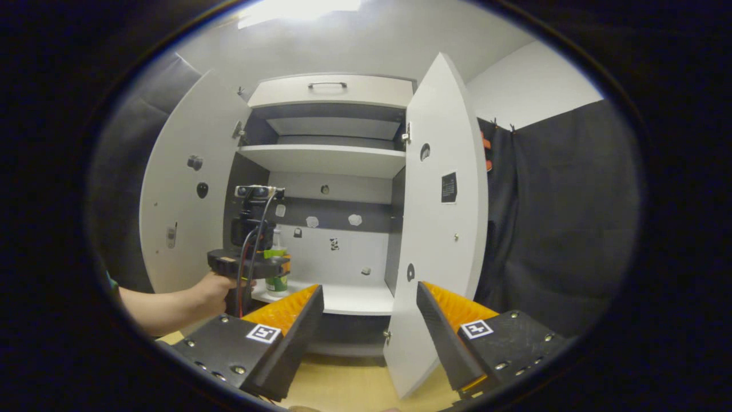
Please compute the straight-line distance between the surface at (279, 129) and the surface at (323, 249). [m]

0.565 metres.

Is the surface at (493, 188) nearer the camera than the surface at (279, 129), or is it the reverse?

The surface at (279, 129).

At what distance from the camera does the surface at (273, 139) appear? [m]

0.615 metres.

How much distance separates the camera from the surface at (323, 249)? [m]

0.678 metres.

